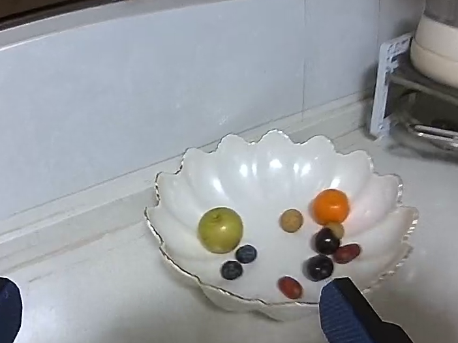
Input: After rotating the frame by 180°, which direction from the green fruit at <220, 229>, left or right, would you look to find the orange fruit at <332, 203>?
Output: left
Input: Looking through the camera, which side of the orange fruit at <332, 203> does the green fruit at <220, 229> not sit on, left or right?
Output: right
